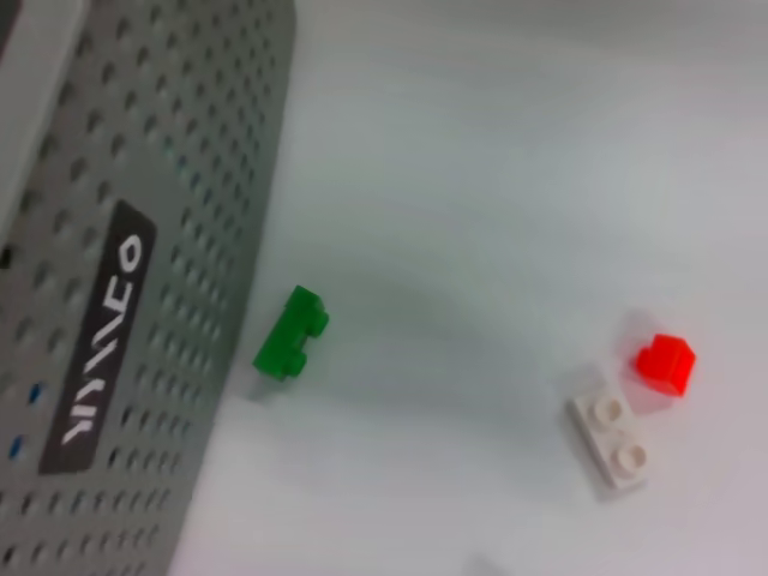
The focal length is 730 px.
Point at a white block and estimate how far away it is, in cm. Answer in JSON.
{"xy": [604, 417], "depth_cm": 23.9}
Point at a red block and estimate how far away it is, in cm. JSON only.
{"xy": [665, 363], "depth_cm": 23.7}
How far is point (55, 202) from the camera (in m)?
0.133
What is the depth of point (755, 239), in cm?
26.0
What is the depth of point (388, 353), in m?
0.259
